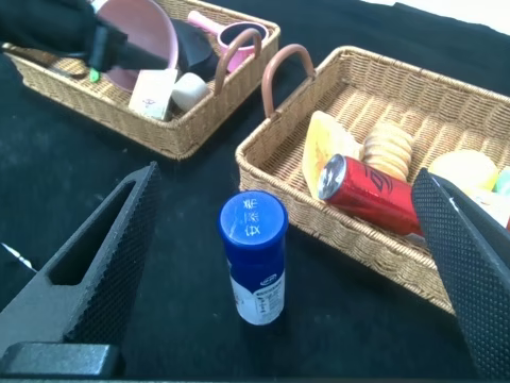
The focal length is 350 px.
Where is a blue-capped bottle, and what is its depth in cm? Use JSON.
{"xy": [253, 219], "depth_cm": 23.9}
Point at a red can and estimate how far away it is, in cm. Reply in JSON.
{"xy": [373, 196], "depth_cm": 34.9}
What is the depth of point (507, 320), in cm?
7.8
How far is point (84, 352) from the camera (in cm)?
6.5
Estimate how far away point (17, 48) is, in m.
0.596
